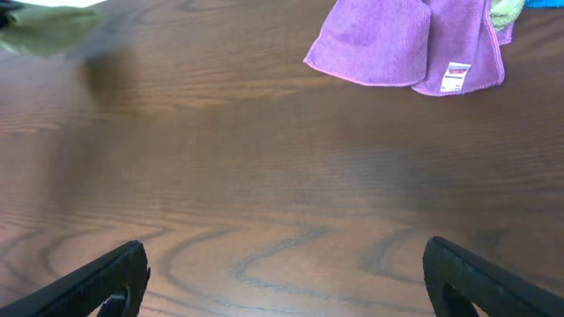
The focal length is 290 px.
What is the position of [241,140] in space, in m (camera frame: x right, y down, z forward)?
(-0.049, -0.022, 0.375)

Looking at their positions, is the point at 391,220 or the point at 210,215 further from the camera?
the point at 210,215

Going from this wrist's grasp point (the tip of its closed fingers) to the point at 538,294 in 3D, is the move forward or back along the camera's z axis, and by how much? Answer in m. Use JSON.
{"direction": "back", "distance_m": 0.035}

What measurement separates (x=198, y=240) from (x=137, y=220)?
10.1cm

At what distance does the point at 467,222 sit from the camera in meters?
0.259

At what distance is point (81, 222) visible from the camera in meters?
0.402

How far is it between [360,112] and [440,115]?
8.4 cm

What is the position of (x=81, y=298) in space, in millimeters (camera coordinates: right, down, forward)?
(-48, 34, 68)

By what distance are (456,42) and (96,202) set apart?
0.499m

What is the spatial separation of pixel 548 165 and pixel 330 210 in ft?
0.664

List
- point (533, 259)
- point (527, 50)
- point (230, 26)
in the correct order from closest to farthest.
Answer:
1. point (533, 259)
2. point (527, 50)
3. point (230, 26)

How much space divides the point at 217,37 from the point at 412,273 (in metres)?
0.439

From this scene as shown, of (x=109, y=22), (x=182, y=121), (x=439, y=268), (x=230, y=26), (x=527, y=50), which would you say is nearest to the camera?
(x=439, y=268)

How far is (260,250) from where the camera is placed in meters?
0.307

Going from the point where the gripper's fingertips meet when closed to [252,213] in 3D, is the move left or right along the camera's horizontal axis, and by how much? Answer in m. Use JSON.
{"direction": "left", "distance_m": 0.031}

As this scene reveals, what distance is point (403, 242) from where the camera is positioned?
0.269m

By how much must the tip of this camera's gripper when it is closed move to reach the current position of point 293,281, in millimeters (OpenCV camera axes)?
(14, 89, 190)

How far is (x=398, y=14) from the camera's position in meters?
0.292

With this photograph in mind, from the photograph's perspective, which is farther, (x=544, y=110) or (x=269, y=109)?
(x=269, y=109)

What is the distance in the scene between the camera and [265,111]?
1.254ft

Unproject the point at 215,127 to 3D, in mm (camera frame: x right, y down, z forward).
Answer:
(-89, -42, 398)

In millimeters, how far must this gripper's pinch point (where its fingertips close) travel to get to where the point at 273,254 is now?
218

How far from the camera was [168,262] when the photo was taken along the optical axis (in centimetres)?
33.5

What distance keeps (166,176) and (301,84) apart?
223 millimetres

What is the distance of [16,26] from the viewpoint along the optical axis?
1.472ft

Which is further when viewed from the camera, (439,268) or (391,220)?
(391,220)

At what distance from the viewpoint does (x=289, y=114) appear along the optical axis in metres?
0.368
